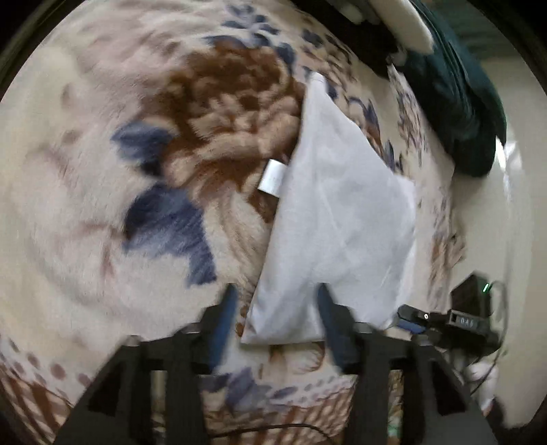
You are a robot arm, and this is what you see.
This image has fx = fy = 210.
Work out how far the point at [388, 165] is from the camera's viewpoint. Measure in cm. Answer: 24.1 centimetres.
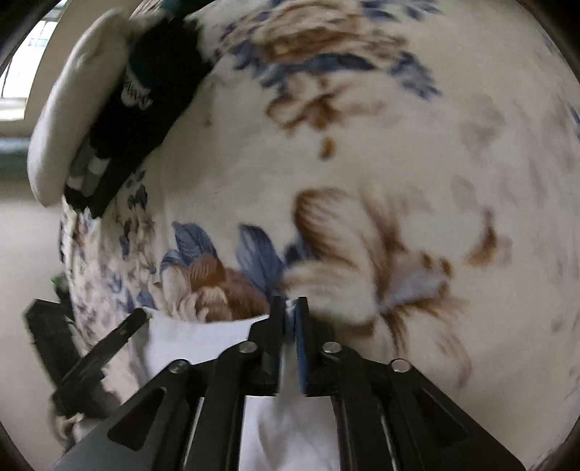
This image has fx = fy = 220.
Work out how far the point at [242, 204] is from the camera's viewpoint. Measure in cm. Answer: 13.8 centimetres.
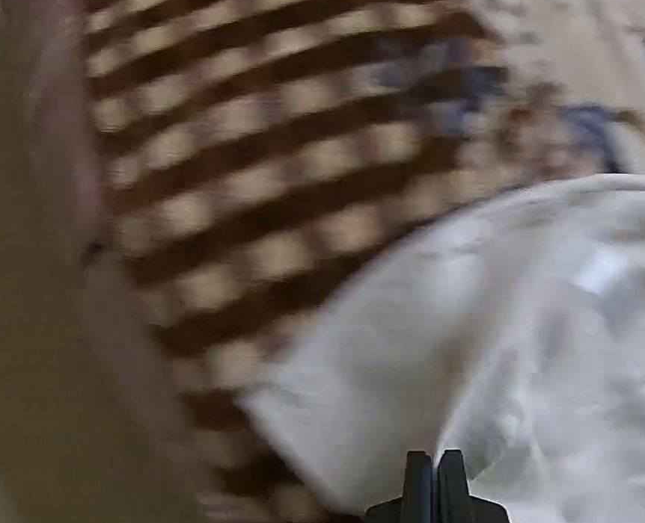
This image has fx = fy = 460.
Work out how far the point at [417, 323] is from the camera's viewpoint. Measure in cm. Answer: 15.5 centimetres.
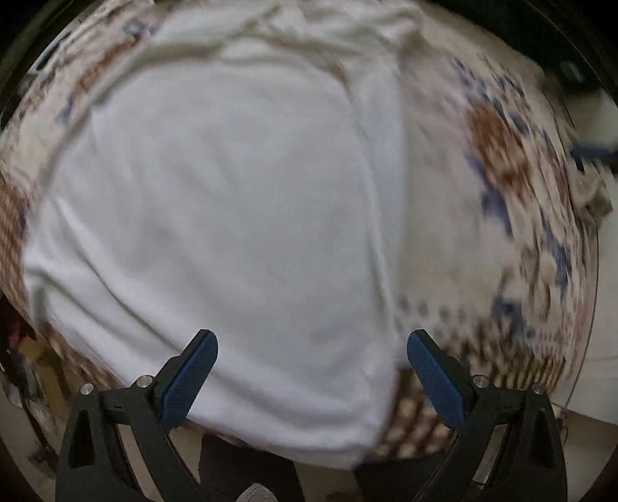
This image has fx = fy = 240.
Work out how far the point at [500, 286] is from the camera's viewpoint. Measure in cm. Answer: 15.7 centimetres.
